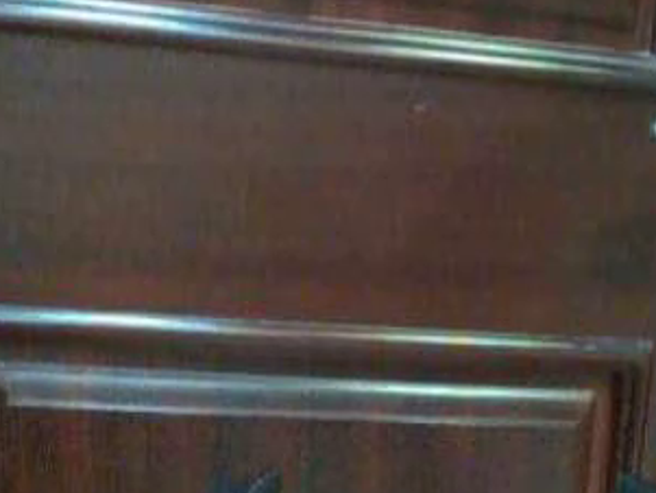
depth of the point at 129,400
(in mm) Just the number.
435
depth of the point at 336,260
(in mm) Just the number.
421
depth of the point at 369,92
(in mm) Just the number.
409
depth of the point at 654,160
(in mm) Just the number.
410
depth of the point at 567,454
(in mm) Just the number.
436
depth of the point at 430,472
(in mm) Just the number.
439
